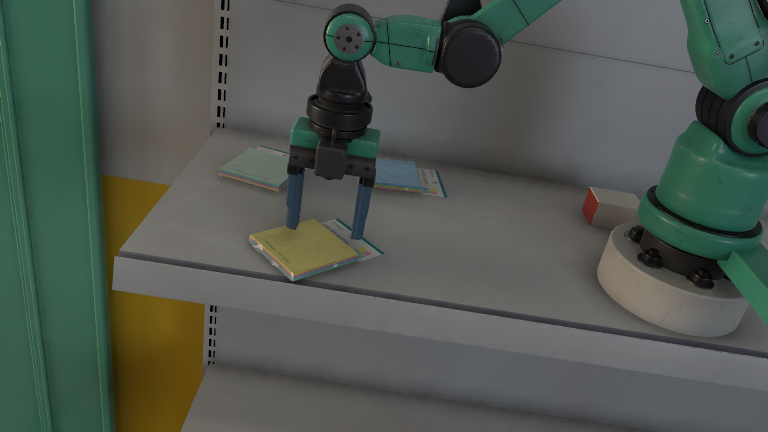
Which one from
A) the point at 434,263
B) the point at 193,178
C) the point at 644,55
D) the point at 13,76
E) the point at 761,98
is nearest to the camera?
the point at 761,98

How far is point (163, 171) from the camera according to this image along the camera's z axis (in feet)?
3.32

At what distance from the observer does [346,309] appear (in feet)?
1.89

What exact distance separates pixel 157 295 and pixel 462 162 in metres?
0.46

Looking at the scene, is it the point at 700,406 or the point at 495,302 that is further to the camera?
the point at 700,406

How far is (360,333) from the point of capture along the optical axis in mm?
1020

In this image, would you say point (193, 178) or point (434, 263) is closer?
point (434, 263)

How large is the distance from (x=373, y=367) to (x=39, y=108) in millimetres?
658

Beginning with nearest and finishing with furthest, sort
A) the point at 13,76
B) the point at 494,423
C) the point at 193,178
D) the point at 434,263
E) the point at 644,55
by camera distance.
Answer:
1. the point at 434,263
2. the point at 193,178
3. the point at 644,55
4. the point at 13,76
5. the point at 494,423

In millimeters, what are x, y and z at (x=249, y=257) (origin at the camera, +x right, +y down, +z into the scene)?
(-127, 39, 598)

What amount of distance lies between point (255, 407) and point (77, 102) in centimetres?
53.8

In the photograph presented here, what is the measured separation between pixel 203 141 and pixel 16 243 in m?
0.40

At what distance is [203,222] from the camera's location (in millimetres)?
640

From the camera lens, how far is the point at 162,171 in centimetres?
101.1

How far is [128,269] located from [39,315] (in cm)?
69.4

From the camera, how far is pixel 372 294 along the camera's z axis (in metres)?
0.58

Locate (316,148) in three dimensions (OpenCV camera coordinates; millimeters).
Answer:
(-59, -59, 555)

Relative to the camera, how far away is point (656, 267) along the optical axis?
608 mm

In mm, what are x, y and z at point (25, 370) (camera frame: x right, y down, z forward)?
(-692, 298, 1218)

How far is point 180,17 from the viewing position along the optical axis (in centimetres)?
89.7

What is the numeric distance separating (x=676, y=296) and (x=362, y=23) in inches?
14.85

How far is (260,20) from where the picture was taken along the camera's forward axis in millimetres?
796

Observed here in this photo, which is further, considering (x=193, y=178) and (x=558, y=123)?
(x=558, y=123)
